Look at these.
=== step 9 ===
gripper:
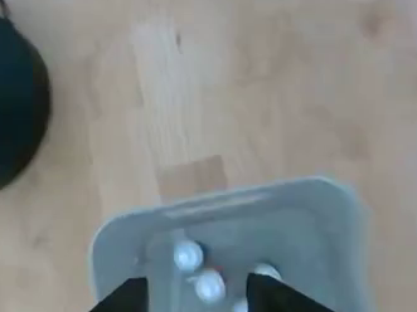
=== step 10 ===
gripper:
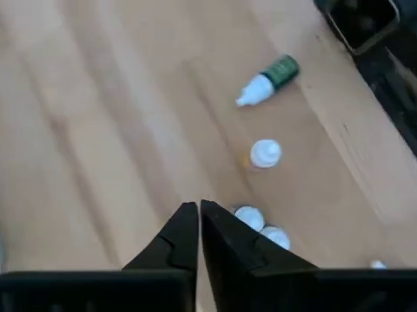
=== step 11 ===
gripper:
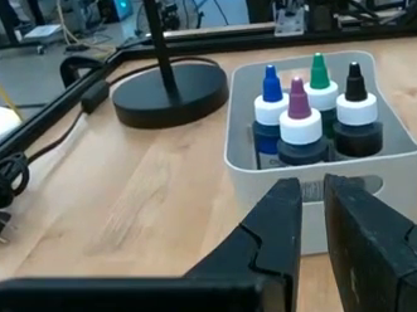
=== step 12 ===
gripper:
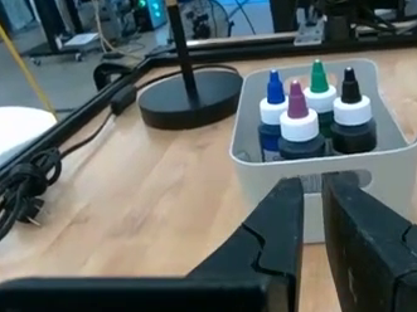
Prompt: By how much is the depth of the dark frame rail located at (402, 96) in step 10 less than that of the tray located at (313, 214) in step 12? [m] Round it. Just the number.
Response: 0.10

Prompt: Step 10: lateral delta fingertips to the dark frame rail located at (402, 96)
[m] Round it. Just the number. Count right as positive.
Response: +0.16

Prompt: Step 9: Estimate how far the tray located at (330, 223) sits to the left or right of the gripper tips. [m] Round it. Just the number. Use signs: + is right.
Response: +0.10

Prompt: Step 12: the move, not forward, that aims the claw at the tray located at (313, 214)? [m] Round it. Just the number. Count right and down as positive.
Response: (+0.02, +0.12)

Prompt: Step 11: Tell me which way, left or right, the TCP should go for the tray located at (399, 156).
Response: right

